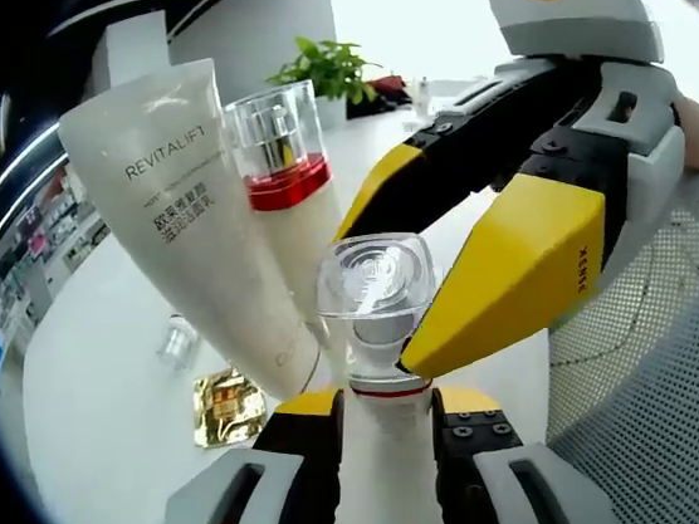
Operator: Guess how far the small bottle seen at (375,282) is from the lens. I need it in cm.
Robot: Approx. 7.4 cm
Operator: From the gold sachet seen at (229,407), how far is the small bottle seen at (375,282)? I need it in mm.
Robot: Approx. 163 mm
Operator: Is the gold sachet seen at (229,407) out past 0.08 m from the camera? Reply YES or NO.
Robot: YES
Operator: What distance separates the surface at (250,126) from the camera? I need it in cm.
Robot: Approx. 8.9 cm
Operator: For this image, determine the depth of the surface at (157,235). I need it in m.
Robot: Approx. 0.061 m
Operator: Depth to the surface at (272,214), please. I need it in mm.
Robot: Approx. 102 mm
